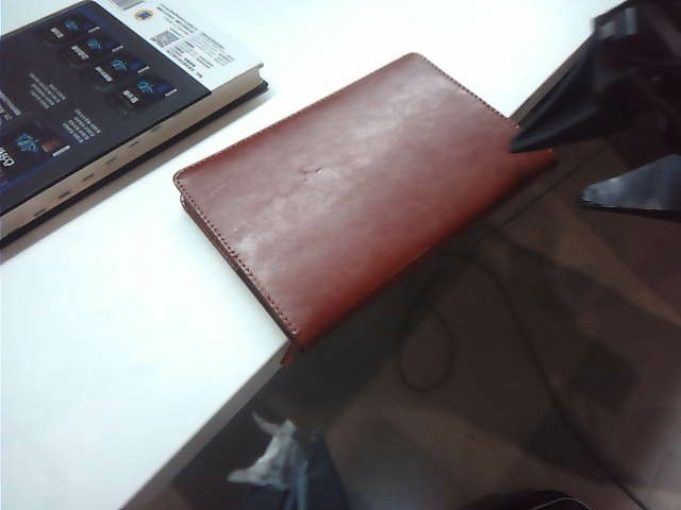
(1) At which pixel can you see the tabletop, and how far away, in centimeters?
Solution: (97, 351), 27.4 cm
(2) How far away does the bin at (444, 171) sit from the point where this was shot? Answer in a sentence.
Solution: I can't see the bin here.
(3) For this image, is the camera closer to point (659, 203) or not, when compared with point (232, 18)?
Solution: yes
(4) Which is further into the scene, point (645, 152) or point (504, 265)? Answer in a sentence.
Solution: The farther one is point (645, 152).
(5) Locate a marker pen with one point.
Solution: I can't see the marker pen here.
